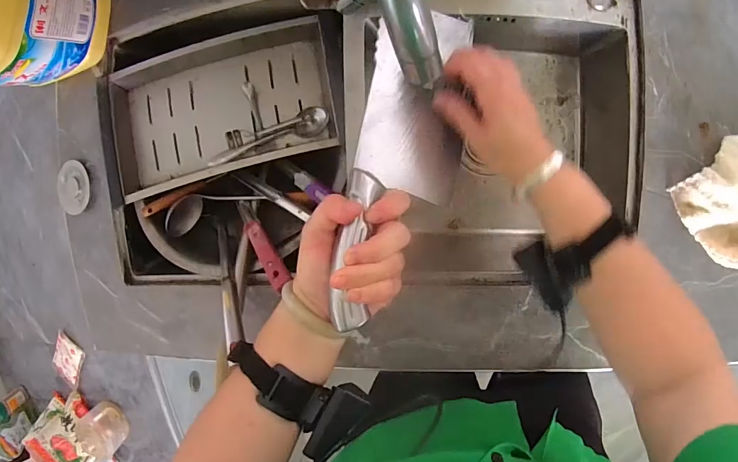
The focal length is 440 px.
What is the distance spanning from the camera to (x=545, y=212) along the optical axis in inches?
13.15

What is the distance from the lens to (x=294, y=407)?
31.7 cm

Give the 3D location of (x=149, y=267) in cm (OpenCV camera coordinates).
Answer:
(-33.5, 4.4, 60.4)

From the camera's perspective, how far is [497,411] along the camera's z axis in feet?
1.306

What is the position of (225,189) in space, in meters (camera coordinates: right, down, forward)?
(-0.213, -0.065, 0.622)

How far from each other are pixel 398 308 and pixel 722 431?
1.305ft

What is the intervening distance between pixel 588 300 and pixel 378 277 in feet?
0.561

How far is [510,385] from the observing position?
582 millimetres

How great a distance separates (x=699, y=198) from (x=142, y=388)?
0.868 meters

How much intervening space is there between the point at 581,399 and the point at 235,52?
709 millimetres

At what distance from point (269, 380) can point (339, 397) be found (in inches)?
2.29

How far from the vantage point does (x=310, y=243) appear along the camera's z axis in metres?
0.328

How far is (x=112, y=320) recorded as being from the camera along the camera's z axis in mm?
629

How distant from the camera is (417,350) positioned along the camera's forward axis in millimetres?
537

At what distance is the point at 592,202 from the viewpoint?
1.024ft

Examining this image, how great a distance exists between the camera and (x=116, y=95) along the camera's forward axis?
565 mm

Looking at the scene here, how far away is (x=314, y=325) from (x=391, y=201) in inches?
4.46

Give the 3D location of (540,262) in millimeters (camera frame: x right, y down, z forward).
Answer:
(154, 26, 372)
